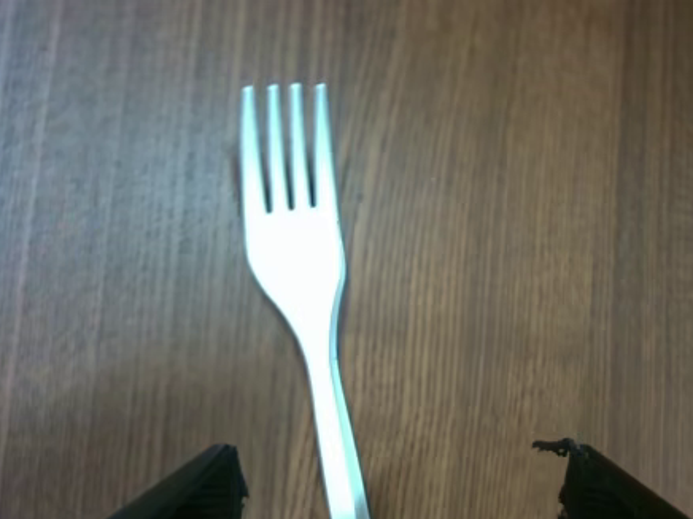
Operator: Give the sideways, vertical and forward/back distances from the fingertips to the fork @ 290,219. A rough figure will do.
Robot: left by 3 centimetres, up by 2 centimetres, forward by 7 centimetres
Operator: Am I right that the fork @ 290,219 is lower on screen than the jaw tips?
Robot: no
